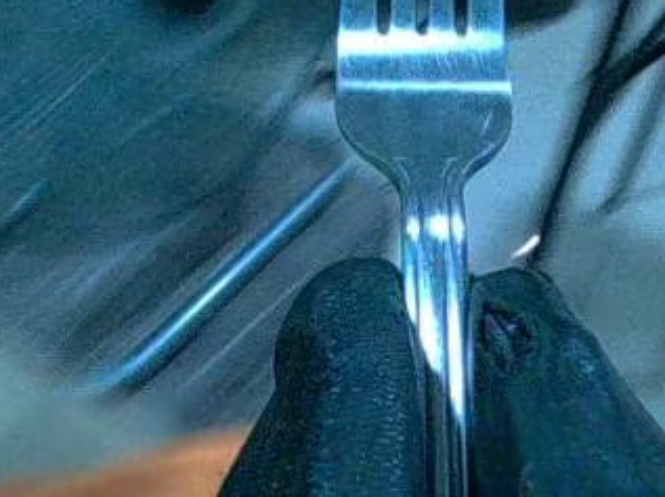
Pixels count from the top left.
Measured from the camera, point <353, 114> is 11.7 cm away.
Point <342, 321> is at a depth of 7.8 cm.
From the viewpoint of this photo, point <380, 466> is 6.3 cm away.
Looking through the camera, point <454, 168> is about 10.9 cm away.
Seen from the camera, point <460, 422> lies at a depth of 7.8 cm.
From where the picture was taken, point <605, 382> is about 7.0 cm away.
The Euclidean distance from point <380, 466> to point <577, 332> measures 2.6 cm.
